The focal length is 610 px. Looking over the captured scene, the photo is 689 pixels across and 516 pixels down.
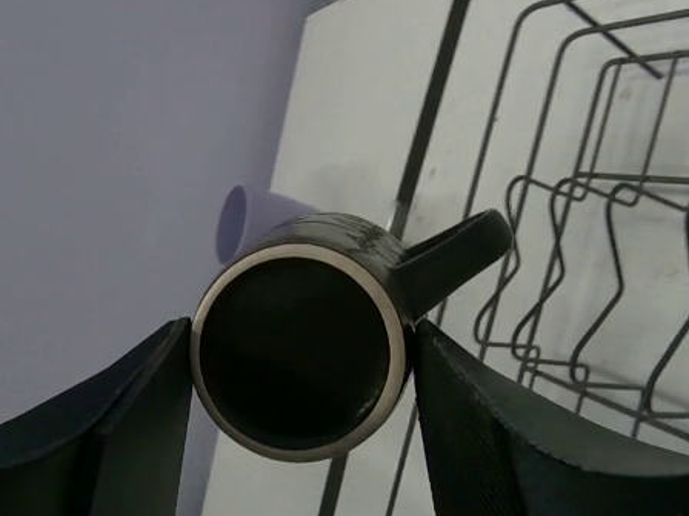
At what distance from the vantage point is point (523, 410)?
90 mm

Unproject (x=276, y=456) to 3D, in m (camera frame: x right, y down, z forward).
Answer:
(-0.015, 0.044, 0.133)

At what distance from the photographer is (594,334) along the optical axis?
0.332 meters

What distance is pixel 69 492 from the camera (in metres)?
0.069

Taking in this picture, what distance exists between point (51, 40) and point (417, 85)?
1.351ft

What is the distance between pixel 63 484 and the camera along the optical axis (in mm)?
67

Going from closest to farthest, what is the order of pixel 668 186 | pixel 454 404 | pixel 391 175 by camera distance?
pixel 454 404 → pixel 668 186 → pixel 391 175

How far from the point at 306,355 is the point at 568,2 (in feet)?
0.866

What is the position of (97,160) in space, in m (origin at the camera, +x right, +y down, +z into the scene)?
(-0.283, -0.112, 0.674)

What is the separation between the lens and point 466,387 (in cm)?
9.9

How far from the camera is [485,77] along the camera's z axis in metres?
0.445

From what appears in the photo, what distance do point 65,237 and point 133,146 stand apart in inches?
5.12

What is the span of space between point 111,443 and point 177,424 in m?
0.041

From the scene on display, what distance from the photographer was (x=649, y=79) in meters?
0.331

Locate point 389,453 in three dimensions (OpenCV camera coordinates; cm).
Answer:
(3.3, 14.7, 45.9)

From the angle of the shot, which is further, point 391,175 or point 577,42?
point 391,175

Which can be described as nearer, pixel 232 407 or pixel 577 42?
pixel 232 407

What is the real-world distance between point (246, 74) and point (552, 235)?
0.505 m

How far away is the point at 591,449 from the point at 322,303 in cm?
7.3

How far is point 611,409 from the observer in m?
0.316

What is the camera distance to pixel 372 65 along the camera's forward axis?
1.927 feet

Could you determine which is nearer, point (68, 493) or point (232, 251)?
point (68, 493)

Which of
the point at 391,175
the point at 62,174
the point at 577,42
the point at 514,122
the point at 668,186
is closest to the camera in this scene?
the point at 668,186
